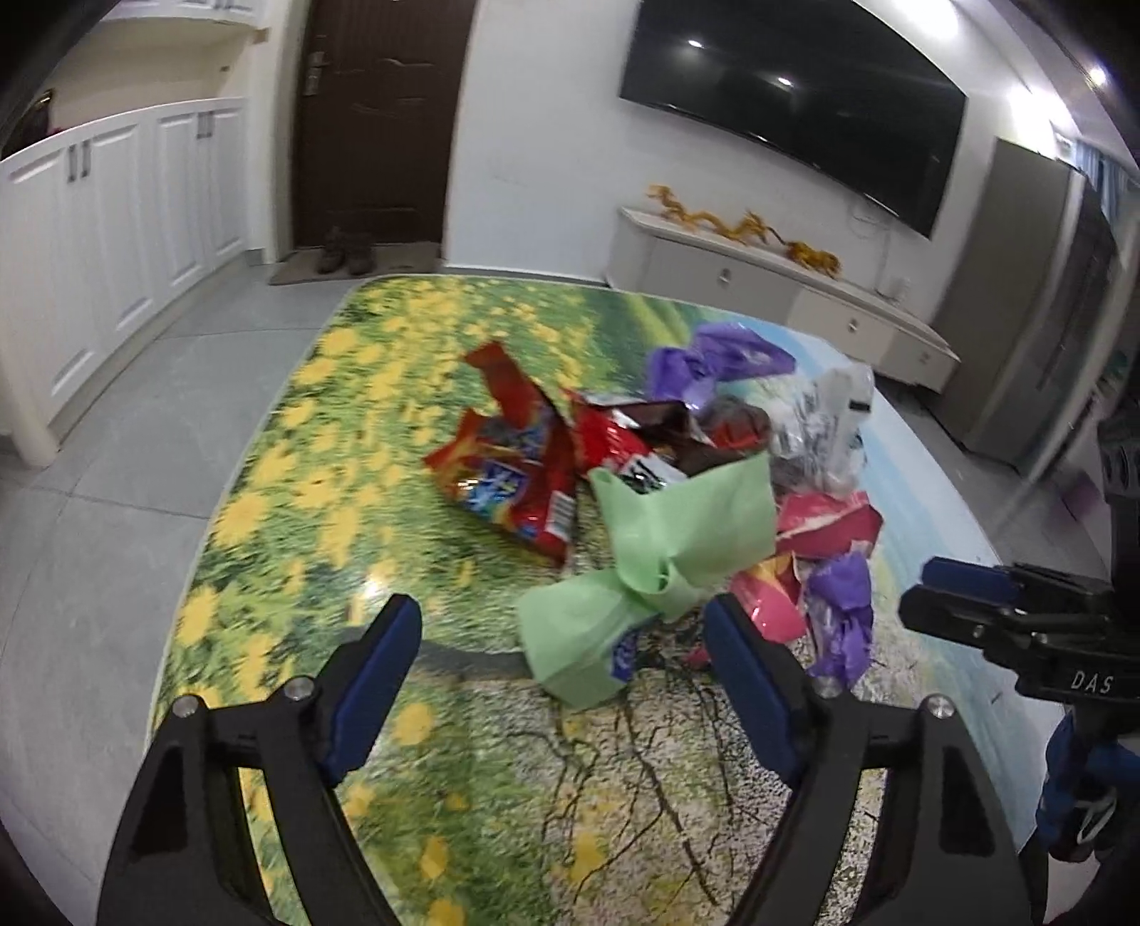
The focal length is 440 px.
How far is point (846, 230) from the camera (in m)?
1.36
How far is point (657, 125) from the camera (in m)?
1.11
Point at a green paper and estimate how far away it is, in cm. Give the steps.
Location: (682, 538)
Edge pixels: (525, 652), (739, 461)
Size in the image = √((739 - 525)² + (652 - 461)²) = 287 px
Real size ≈ 9.7 cm
Distance from the camera = focal length × real size / size in the image = 440 × 9.7 / 287 = 14.9 cm
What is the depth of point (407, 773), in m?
0.12
